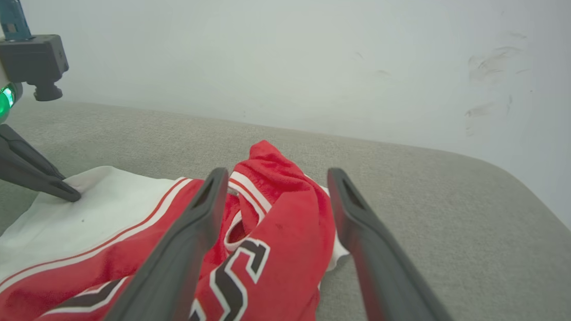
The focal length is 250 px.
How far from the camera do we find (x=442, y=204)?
0.28 meters

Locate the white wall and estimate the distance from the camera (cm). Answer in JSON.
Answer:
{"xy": [307, 55], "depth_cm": 48.5}

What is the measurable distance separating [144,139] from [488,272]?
39.2 centimetres

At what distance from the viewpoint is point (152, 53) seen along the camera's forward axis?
1.679 ft

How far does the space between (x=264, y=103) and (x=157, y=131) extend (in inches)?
10.23

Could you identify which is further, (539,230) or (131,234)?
(539,230)

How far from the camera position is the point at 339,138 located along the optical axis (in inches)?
15.50

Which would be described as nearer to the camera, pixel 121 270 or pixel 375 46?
pixel 121 270

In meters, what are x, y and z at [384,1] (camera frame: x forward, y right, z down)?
(0.425, 0.167, -0.270)

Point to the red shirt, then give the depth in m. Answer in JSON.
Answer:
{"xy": [287, 235], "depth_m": 0.142}

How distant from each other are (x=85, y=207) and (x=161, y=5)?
1.389 feet

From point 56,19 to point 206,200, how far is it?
2.252 feet

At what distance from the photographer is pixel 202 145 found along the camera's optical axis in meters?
0.32

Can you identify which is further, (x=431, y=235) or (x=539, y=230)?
(x=539, y=230)

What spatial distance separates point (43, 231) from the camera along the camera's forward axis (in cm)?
18.8

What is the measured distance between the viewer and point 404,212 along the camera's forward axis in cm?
26.0

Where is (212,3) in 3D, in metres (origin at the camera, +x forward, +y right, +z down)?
(0.452, -0.135, -0.289)

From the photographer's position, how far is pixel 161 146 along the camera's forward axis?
305mm

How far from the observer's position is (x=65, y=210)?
207 millimetres
